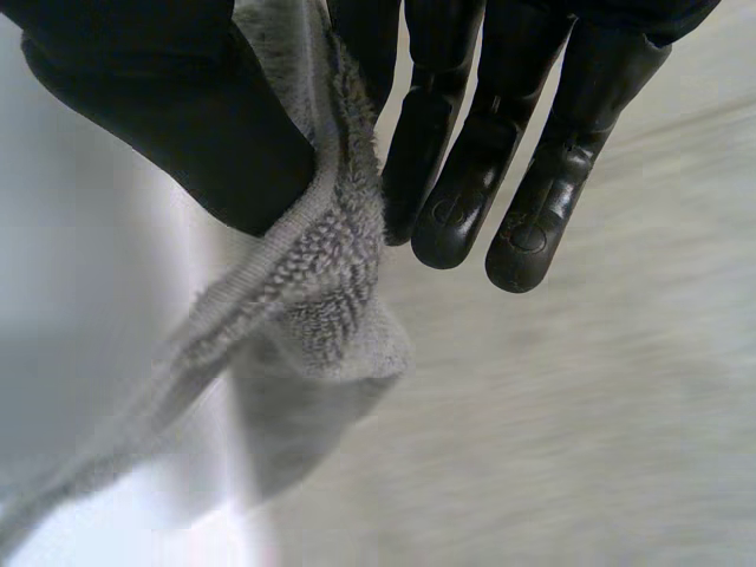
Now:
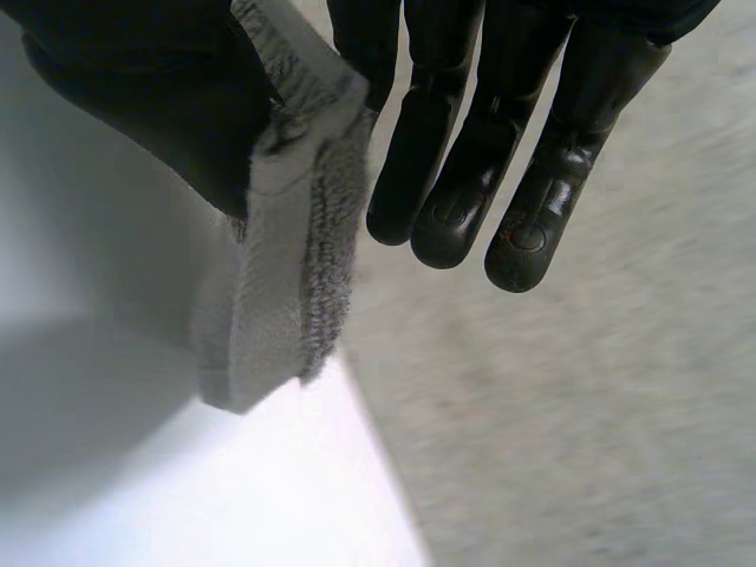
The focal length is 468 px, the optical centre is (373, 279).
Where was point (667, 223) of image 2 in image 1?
[605, 415]
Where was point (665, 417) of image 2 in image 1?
out of view
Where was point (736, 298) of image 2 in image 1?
[664, 506]
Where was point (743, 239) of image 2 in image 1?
[676, 445]
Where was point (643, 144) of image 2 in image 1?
[590, 332]
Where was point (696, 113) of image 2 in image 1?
[641, 312]
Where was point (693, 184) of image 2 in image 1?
[633, 381]
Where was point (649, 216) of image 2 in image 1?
[588, 404]
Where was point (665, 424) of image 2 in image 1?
out of view
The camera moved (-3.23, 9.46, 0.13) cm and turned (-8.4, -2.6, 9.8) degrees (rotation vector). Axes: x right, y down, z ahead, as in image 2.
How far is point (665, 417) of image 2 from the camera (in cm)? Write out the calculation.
Match in image 1: out of view, so can't triangulate
Depth: about 54.4 cm
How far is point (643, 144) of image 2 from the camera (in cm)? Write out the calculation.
Match in image 1: (590, 332)
Lens distortion: small
With the camera's turn undone = (590, 332) rotated by (8.4, 2.6, -9.8) degrees = (616, 224)
Shift in y = 224 - 144 = 80 px
Pixels from centre = 224 - 279 = -55 px
Depth = (focal length * move down - pixels from centre * move ahead) / shift = (468 * 9.46 - (-55) * 0.13) / 80 = (4427.28 - (-7.15)) / 80 = 4434.43 / 80 = 55.4 cm
